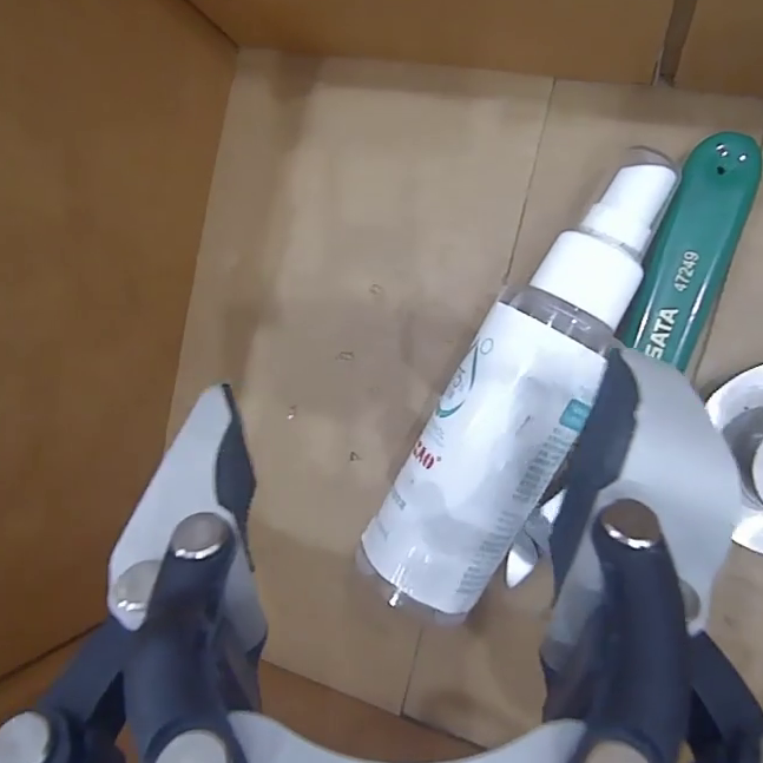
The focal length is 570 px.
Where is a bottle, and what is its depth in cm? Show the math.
Pixel: (500, 433)
Edges: (401, 605), (657, 153)
Size in the image = sqrt((657 - 401)**2 + (605 - 153)**2) = 519 px
Real size ~ 14.9 cm
Depth = focal length * real size / size in the image = 570 * 14.9 / 519 = 16.4 cm
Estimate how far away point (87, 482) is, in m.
0.192
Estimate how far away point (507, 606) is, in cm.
18.4
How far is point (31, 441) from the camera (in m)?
0.169
